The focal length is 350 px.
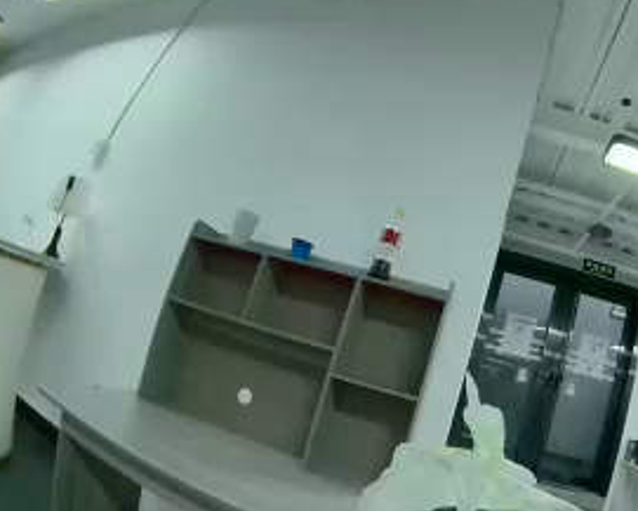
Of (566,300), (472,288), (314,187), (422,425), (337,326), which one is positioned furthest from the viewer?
(566,300)

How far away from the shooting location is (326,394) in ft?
3.06

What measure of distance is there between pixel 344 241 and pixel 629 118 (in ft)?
6.51

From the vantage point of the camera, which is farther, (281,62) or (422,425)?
(281,62)

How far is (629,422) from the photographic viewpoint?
2.31 m

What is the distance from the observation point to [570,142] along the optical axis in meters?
1.85

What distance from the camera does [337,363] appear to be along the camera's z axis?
38.04 inches

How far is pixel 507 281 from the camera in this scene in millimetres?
3316

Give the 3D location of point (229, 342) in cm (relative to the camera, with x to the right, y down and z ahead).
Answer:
(-30.7, 27.9, 122.7)

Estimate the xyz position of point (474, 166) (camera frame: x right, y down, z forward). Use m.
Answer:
(0.513, -0.332, 1.171)

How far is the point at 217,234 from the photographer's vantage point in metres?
1.33

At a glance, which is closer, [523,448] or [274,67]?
[274,67]

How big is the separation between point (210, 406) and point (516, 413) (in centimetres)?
295.5

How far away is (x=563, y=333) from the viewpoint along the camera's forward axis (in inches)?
114.80

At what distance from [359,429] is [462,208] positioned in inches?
30.77

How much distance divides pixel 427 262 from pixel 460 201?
0.25 metres

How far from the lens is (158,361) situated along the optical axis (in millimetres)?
1211

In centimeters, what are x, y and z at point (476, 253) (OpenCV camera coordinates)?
(48.3, -2.2, 104.9)

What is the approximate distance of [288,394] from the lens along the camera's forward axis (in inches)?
43.07

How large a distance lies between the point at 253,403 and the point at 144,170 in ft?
3.87

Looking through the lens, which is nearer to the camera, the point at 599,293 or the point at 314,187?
the point at 314,187

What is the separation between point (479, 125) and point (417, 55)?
47.0 centimetres

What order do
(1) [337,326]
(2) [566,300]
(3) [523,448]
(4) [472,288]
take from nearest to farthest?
(4) [472,288] < (1) [337,326] < (3) [523,448] < (2) [566,300]
